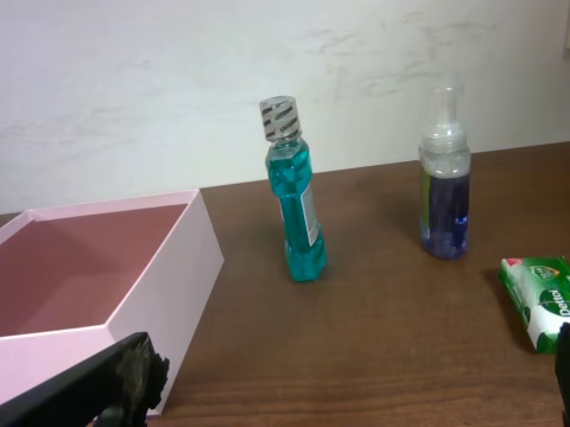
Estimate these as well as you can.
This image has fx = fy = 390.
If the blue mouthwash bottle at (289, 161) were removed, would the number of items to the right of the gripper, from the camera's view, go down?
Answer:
No.
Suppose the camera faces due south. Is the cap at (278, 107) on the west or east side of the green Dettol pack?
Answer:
East.
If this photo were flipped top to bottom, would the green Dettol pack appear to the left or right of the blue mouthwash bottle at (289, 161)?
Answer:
Right.
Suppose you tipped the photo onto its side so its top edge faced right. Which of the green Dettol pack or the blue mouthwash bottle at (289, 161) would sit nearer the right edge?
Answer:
The blue mouthwash bottle.
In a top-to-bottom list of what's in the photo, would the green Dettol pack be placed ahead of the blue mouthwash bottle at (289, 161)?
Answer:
No.
